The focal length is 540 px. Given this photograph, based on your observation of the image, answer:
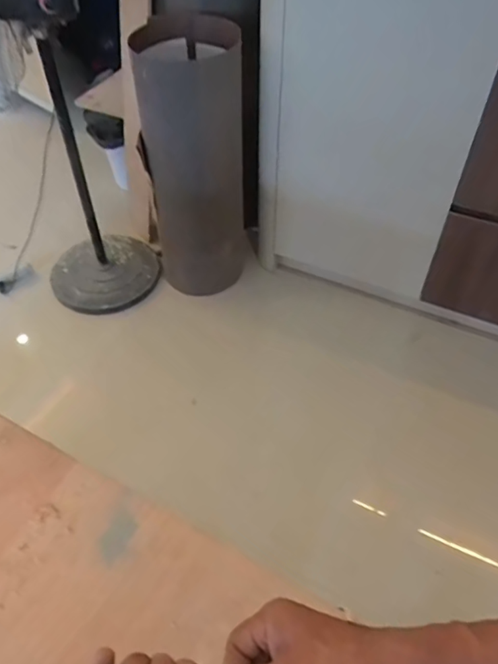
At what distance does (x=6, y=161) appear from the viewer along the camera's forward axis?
221.4 cm

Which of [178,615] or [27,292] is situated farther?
[27,292]

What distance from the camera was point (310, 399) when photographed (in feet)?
5.87

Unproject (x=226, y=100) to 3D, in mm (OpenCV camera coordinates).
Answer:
(-69, -702, 1623)

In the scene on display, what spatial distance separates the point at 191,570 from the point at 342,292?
60.57 inches

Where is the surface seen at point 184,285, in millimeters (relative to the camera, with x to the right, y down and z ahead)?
(-245, -175, 2036)

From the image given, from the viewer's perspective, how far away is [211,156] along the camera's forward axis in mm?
1731

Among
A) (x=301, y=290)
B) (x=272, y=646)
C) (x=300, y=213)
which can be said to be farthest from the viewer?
(x=301, y=290)

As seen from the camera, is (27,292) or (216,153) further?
(27,292)

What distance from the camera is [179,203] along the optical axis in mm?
1776

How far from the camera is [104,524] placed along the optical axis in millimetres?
663

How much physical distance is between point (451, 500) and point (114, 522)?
131.6cm

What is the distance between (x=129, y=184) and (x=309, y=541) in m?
1.58

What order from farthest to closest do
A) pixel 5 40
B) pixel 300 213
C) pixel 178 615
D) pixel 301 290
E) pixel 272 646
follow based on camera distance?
pixel 301 290 > pixel 300 213 > pixel 5 40 > pixel 178 615 > pixel 272 646

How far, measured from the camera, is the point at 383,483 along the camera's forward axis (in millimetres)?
1729

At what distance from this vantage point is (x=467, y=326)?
1885 millimetres

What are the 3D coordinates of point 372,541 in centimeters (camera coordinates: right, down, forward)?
(40.2, 68.3, 176.4)

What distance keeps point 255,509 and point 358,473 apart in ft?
1.27

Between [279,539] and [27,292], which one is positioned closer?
[279,539]

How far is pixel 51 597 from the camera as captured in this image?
24.07 inches

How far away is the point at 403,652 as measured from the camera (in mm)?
370

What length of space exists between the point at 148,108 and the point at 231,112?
0.27m

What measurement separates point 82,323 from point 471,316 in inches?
53.71
